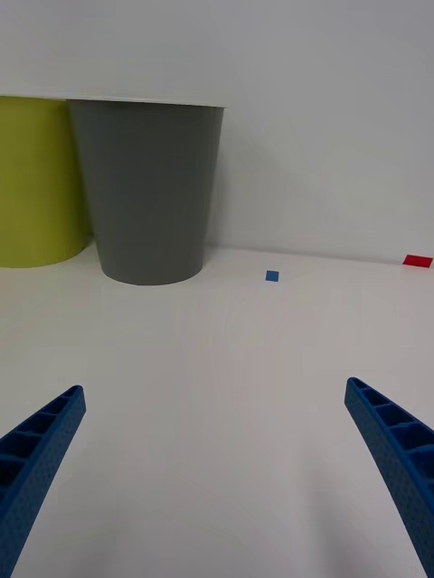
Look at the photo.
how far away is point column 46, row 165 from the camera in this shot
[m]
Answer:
Somewhere near 0.476 m.
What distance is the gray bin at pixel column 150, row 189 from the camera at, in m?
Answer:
The camera is 0.429 m from the gray bin at pixel column 150, row 189.
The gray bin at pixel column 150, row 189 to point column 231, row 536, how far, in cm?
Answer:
Straight line: 35.8 cm.
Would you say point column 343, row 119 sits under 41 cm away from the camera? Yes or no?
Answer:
no
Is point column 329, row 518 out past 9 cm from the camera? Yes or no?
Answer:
yes
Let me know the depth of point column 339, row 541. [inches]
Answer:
8.0 in, roughly.
